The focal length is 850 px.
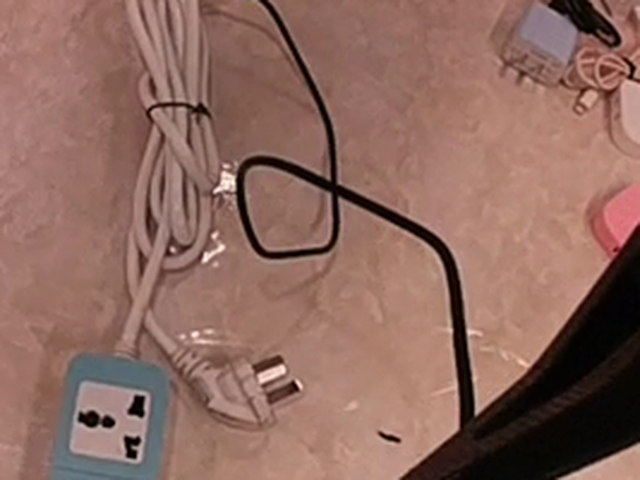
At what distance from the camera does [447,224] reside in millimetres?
490

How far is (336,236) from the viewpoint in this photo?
471mm

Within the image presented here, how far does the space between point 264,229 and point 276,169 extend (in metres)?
0.038

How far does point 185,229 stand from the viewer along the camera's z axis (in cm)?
43.8

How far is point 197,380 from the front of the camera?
0.404m

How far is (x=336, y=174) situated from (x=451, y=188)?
0.071 metres

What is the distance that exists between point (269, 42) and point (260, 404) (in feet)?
0.773

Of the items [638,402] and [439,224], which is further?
[439,224]

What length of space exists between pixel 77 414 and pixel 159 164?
151 mm

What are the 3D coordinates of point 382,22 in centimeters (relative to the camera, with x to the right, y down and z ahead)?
(3.9, -14.2, 54.4)

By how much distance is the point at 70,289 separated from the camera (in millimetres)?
426

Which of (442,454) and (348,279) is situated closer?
(442,454)

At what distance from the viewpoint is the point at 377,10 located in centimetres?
54.8

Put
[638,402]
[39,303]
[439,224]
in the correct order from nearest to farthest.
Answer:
1. [638,402]
2. [39,303]
3. [439,224]

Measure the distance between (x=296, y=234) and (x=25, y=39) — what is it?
203 millimetres

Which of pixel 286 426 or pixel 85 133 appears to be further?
pixel 85 133

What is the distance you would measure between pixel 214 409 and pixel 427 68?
263 mm

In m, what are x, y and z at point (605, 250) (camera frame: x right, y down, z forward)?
(0.177, 0.007, 0.506)

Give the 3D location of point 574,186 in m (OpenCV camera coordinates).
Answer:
(0.161, -0.035, 0.522)

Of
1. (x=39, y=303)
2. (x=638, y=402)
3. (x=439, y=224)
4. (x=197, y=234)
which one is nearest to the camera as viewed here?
(x=638, y=402)

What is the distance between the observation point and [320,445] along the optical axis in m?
0.420

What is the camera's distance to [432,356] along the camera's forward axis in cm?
45.3

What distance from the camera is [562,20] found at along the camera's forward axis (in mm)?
544
